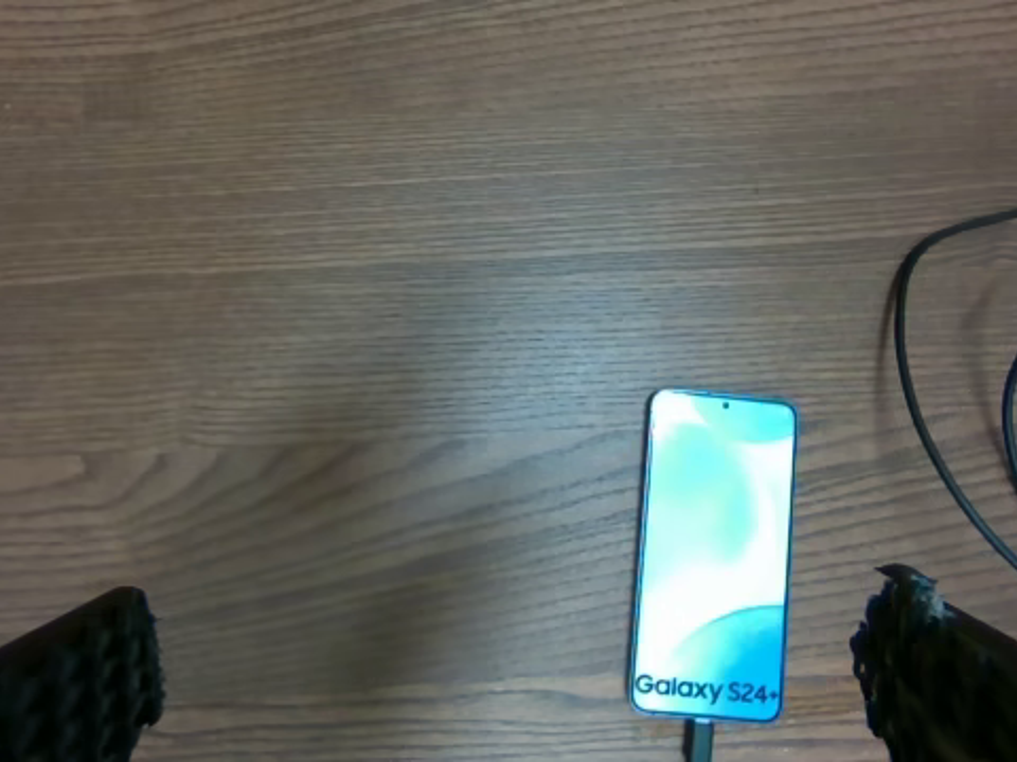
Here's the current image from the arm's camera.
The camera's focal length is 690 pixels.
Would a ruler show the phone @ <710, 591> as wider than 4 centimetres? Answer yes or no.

yes

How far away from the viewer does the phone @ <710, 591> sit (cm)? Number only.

33.8

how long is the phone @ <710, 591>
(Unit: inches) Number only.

6.2

